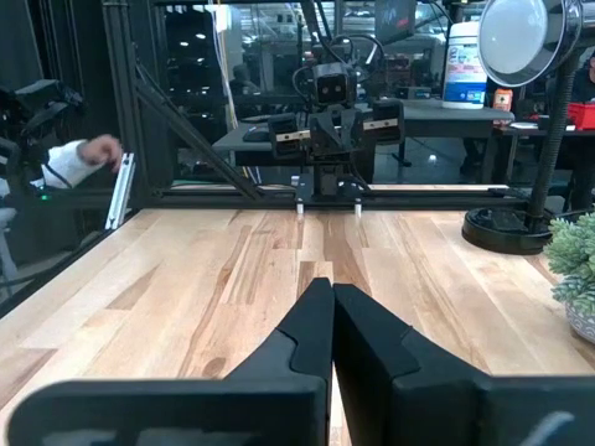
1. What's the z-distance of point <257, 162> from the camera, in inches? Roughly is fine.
~42 inches.
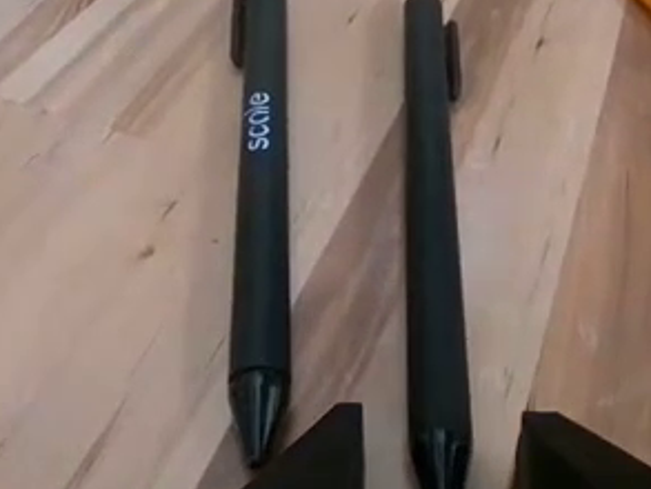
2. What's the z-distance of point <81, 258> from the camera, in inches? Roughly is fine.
~5 inches.
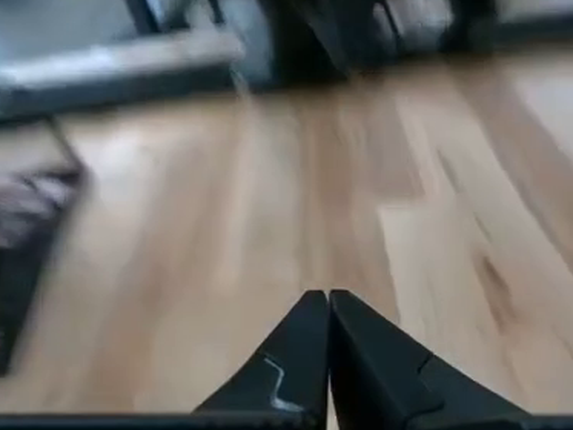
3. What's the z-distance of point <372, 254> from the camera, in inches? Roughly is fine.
~11 inches.
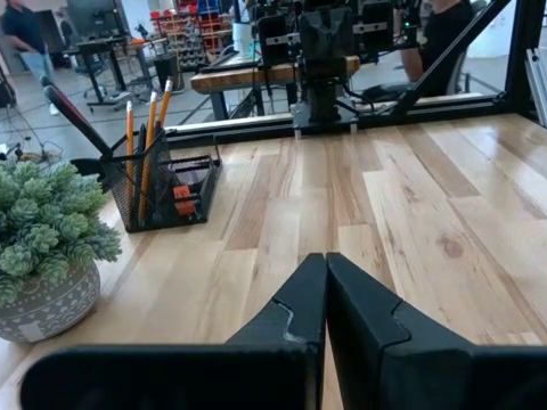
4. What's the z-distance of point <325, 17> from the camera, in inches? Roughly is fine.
~20 inches.
